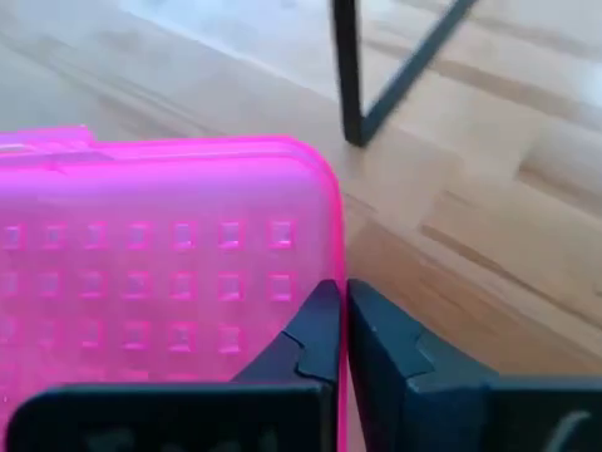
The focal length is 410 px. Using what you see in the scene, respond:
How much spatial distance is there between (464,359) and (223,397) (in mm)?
44

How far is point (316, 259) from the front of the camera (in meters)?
0.117

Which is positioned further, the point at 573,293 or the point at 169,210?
the point at 573,293

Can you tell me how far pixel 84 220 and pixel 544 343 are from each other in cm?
16.8

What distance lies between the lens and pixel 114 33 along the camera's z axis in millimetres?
281

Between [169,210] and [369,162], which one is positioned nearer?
[169,210]

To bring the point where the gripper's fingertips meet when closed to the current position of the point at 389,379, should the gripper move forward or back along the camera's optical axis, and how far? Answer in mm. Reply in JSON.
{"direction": "back", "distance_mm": 44}

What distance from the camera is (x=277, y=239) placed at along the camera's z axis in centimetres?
11.8

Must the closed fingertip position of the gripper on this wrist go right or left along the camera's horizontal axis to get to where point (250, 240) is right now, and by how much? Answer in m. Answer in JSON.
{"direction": "left", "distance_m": 0.026}

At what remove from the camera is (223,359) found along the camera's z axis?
11.4 centimetres

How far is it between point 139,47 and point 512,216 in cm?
24.9

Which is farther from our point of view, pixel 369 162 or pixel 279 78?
pixel 279 78

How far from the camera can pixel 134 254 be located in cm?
12.1

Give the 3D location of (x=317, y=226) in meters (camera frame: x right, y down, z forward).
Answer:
(0.005, 0.000, 0.120)

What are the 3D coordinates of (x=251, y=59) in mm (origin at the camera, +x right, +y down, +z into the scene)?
(-30, -102, 249)

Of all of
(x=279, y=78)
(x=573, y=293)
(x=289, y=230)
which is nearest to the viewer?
(x=289, y=230)

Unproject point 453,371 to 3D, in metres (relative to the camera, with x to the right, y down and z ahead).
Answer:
(0.023, 0.022, 0.060)

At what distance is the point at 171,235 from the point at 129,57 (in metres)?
0.200

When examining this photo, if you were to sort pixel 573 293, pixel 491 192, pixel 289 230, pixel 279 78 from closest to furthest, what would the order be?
pixel 289 230 < pixel 573 293 < pixel 491 192 < pixel 279 78

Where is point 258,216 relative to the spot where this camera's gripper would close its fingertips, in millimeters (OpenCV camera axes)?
(-24, -22, 11)

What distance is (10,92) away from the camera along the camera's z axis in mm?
268

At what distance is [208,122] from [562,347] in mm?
199

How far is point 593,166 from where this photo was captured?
0.605ft

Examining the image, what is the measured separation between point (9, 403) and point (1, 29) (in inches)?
11.88

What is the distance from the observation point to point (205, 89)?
24.2 cm

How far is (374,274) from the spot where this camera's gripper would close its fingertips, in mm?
69

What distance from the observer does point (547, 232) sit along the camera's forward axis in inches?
6.81
